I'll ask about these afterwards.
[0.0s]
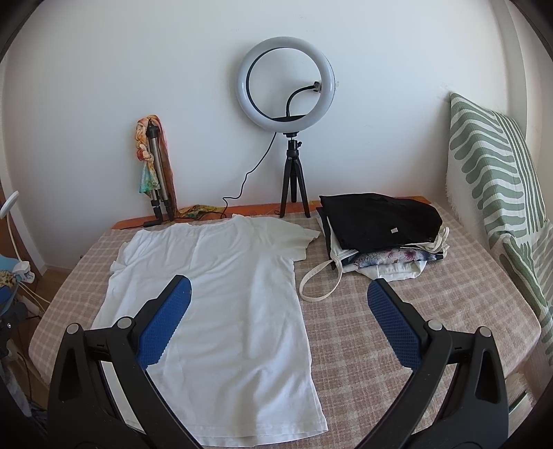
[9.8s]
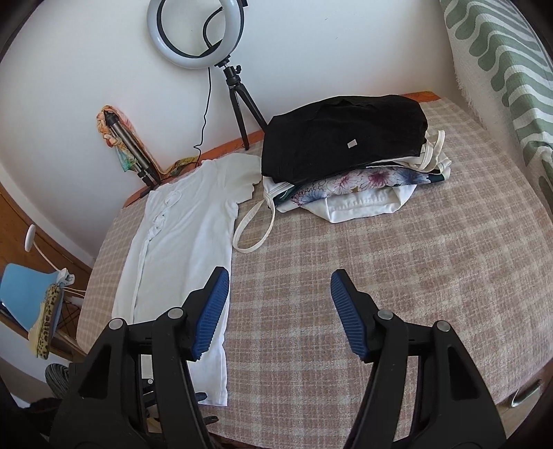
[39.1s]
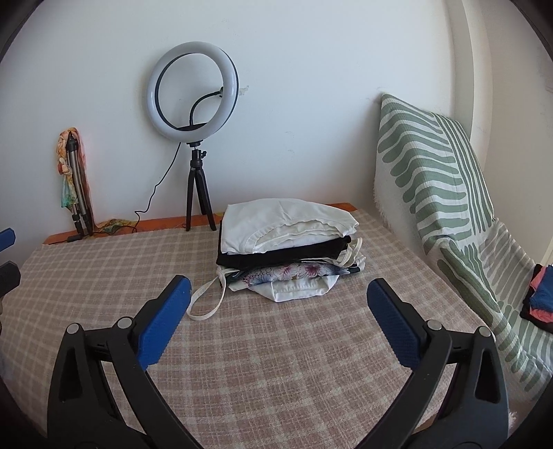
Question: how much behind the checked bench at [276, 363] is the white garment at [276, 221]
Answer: 18.5 centimetres

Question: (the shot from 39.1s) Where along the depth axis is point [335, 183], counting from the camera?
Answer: 69.9 centimetres

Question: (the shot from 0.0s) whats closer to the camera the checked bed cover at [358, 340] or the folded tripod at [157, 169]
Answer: the checked bed cover

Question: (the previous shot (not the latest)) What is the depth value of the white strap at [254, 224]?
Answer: 33.3 centimetres

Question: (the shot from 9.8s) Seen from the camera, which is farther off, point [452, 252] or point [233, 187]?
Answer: point [233, 187]

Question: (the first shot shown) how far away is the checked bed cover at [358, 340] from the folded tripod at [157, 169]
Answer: 64.1 centimetres

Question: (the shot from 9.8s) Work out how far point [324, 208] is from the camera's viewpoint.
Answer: 27.3 centimetres

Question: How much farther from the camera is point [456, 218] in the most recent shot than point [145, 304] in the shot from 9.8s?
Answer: 19.3 centimetres

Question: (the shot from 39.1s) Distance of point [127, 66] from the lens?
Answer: 35.1 centimetres

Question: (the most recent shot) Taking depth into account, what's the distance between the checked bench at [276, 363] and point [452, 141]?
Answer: 92.8 centimetres

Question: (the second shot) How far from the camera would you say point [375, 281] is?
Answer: 20.9 centimetres

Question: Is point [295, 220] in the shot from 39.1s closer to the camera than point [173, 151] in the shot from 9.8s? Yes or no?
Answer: yes

